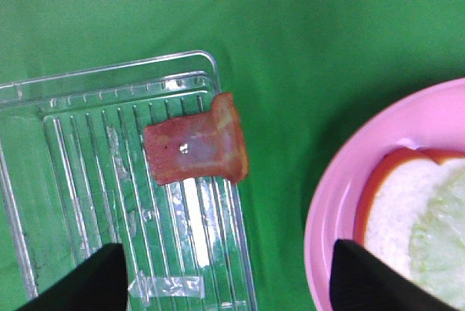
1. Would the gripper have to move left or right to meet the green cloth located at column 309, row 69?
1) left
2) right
2
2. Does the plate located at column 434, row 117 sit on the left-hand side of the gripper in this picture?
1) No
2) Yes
1
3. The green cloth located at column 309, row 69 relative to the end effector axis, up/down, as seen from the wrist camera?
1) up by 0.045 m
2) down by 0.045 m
1
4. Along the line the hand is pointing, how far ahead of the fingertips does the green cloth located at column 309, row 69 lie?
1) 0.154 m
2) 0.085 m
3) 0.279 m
1
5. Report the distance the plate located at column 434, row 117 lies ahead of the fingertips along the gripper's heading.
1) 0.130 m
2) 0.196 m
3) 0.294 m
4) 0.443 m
1
